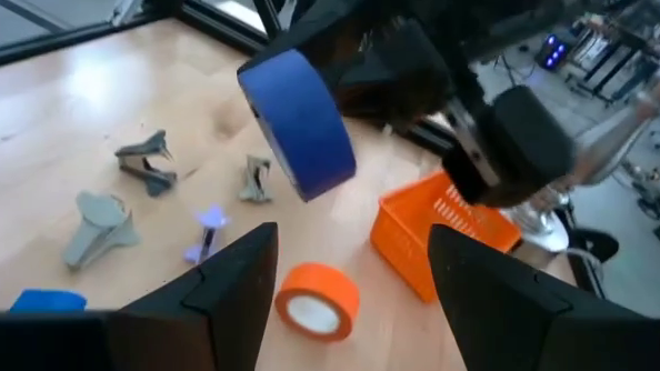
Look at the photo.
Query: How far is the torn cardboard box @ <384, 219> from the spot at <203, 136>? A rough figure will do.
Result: This photo doesn't show any torn cardboard box.
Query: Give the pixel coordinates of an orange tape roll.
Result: <317, 297>
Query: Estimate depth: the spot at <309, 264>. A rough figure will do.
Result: Roughly 0.27 m
